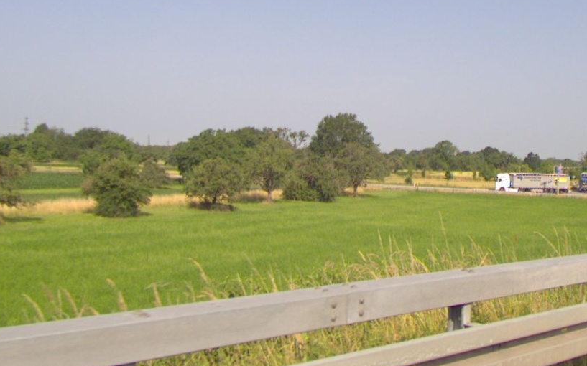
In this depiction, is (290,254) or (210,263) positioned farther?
(290,254)

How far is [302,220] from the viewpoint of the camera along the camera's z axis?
65.1 meters

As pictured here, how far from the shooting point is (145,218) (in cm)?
6603

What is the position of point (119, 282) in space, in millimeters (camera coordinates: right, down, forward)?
(-7466, 4150, 31469)

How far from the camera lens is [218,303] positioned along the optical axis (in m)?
28.1

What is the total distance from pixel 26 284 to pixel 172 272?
22.3ft

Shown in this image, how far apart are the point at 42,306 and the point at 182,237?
2238 centimetres

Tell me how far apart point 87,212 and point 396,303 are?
49890 mm

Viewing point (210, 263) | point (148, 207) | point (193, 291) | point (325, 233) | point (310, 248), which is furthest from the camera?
point (148, 207)

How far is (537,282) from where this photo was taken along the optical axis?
113 ft

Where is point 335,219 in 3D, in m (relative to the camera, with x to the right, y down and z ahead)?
(4.14, 3.37, 68.89)

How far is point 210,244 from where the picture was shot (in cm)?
4693

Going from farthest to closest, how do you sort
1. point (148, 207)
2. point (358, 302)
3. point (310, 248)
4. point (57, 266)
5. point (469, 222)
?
point (148, 207)
point (469, 222)
point (310, 248)
point (57, 266)
point (358, 302)

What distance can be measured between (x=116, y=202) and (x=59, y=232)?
1913cm

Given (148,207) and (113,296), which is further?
(148,207)

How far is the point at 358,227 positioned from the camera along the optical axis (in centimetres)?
6092

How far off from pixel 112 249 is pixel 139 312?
15.6m

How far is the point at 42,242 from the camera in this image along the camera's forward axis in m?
44.2

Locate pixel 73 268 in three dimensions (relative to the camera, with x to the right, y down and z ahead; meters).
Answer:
(-10.46, 3.93, 34.89)

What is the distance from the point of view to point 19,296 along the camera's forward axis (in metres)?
28.3

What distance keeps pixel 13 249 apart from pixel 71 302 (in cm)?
1389

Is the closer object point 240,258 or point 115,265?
point 115,265

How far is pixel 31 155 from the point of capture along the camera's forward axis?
58.9 m
